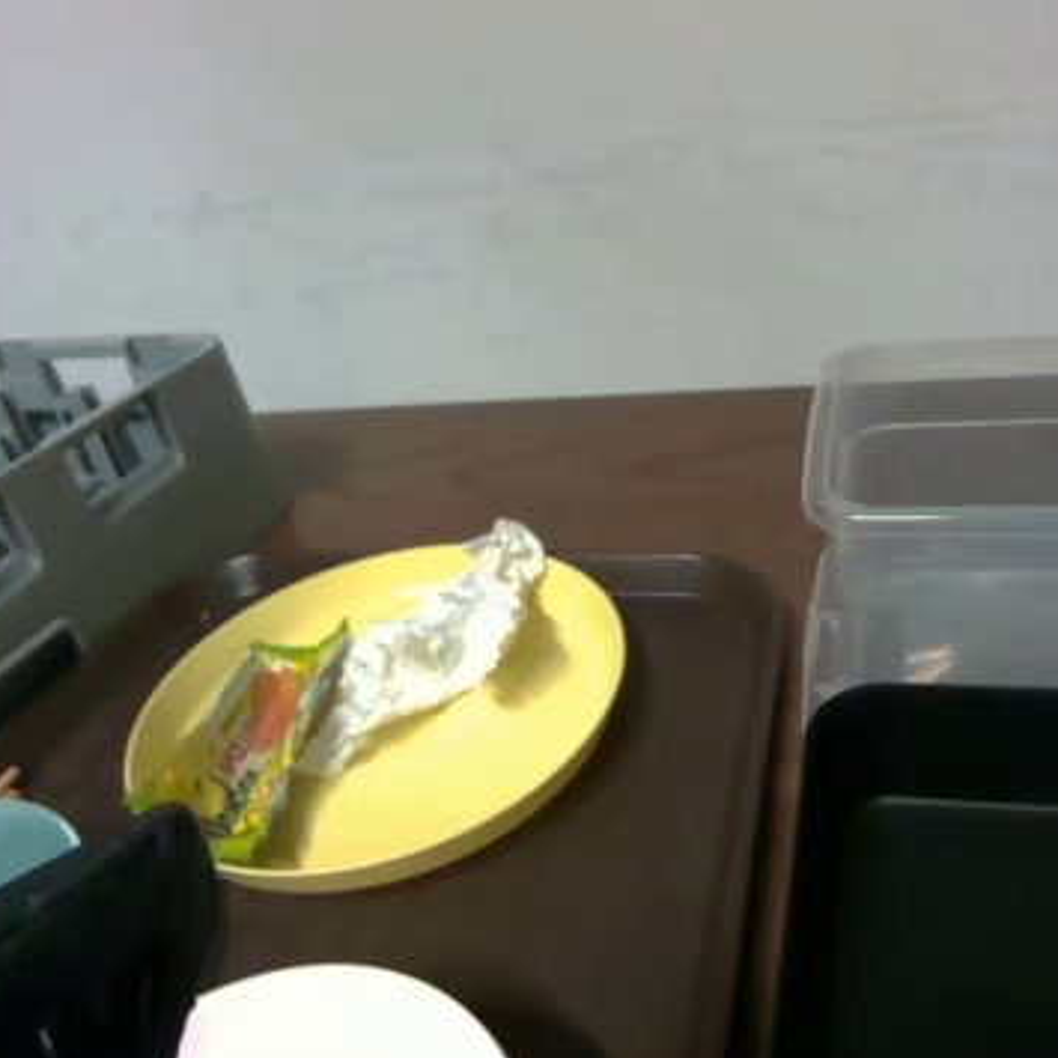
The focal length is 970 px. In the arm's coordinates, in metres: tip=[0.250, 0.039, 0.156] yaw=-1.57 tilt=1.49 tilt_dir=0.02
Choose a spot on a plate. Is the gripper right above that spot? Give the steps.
Plate: pixel (469, 743)
Going straight down, the gripper lands: below the picture
Gap right in the picture ≈ -0.099 m
Gap up in the picture ≈ 0.207 m
Picture right, in the arm's axes = (cos(yaw), sin(yaw)) = (cos(-1.57), sin(-1.57)) = (0.001, -1.000)
Picture up, in the arm's axes = (-sin(yaw), cos(yaw)) = (1.000, 0.001)
Move = gap right × picture right + gap up × picture up = -0.099 × (0.001, -1.000) + 0.207 × (1.000, 0.001) = (0.207, 0.099) m
Target = tip + move = (0.250, 0.039) + (0.207, 0.099) = (0.457, 0.138) m
Length of the move = √(0.207² + 0.099²) = 0.229 m
Lined up (within 0.02 m)? 0.229 ≥ 0.02, so no
